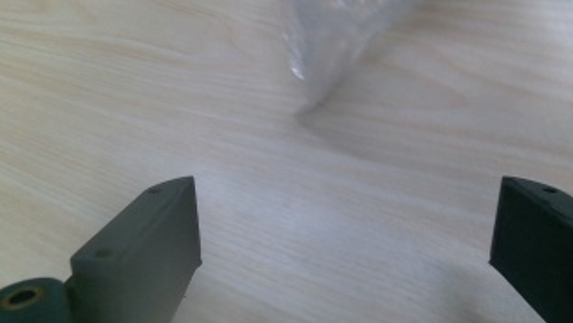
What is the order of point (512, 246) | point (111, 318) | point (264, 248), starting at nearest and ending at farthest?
point (111, 318) < point (512, 246) < point (264, 248)

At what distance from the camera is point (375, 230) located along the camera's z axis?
0.14 m

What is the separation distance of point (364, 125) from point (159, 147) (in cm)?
8.7

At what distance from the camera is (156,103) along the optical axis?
0.610 ft

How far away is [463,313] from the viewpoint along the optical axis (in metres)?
0.12

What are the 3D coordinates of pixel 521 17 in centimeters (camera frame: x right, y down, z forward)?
(10.8, -6.7, 17.5)

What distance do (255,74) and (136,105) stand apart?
57 millimetres

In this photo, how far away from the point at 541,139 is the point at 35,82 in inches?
9.30

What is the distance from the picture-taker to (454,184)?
0.458ft

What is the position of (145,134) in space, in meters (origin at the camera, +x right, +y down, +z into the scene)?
(-0.062, -0.012, 0.177)

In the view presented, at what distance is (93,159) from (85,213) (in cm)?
2.6

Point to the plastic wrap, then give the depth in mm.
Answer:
[335, 29], 190 mm

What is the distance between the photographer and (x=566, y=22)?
16.9 cm

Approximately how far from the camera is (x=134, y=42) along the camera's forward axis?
211 mm

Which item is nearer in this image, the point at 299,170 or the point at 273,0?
the point at 299,170

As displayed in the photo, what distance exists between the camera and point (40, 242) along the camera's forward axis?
15.8 centimetres

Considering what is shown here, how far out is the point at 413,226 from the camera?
5.29 inches

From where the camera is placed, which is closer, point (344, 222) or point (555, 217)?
point (555, 217)
